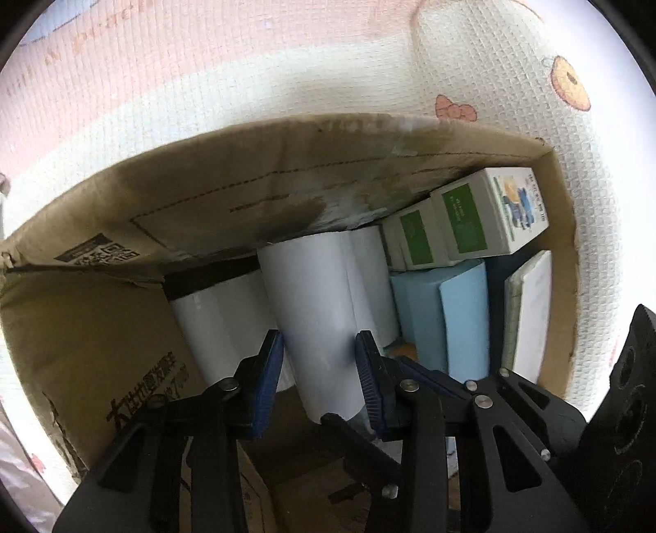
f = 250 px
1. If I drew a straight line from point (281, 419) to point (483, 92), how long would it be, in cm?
38.6cm
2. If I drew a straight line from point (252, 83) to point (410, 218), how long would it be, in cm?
23.2cm
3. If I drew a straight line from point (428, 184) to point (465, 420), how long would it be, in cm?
11.6cm
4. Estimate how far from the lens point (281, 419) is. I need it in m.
0.219m
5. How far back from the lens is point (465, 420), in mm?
61mm
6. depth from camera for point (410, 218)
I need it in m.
0.175m
